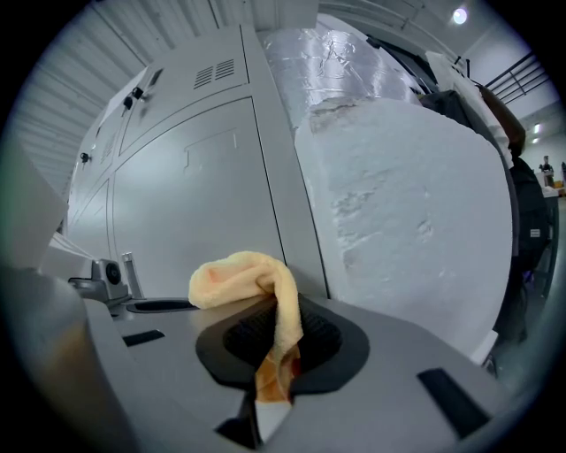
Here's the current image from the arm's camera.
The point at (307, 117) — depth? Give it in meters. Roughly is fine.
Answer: approximately 0.07 meters
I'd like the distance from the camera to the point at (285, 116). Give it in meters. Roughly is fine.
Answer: approximately 0.12 meters
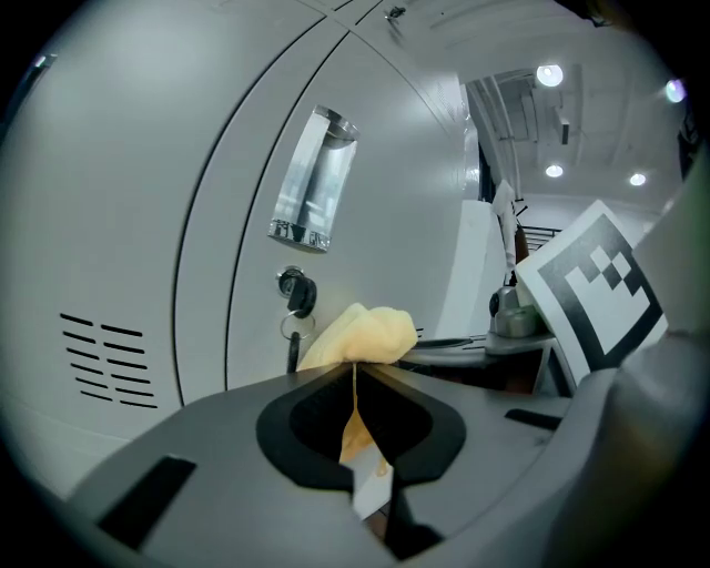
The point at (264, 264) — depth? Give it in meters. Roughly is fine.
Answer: approximately 0.09 meters
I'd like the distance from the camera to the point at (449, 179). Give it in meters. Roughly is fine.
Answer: approximately 0.22 meters
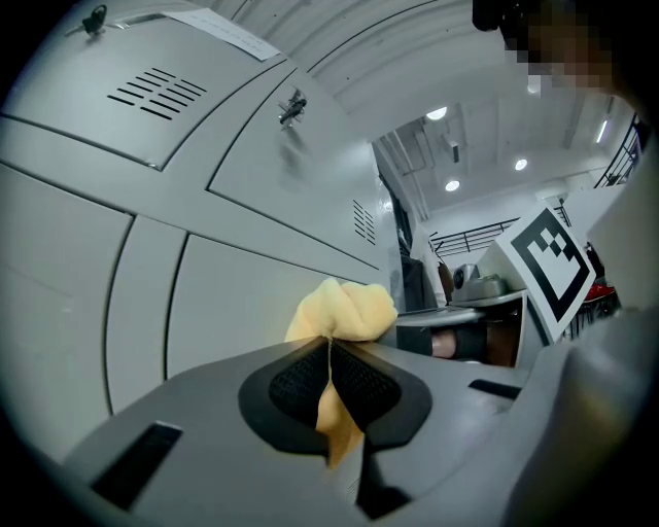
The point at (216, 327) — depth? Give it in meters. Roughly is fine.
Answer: approximately 0.07 meters
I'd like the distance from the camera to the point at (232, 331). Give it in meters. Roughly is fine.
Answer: approximately 0.08 meters
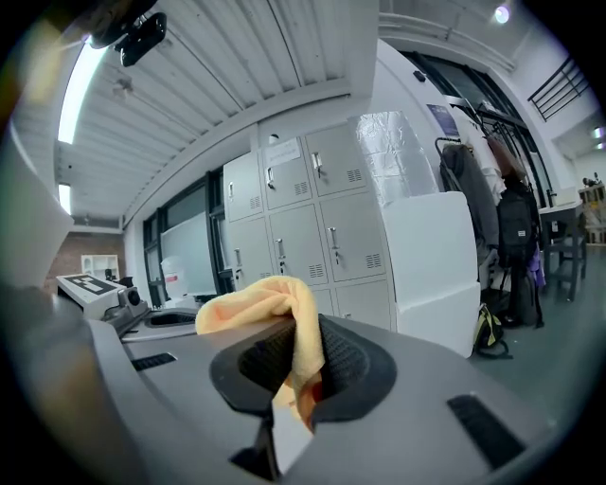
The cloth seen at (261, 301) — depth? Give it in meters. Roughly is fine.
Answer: approximately 0.11 meters
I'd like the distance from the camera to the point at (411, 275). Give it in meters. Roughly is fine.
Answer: approximately 0.58 meters
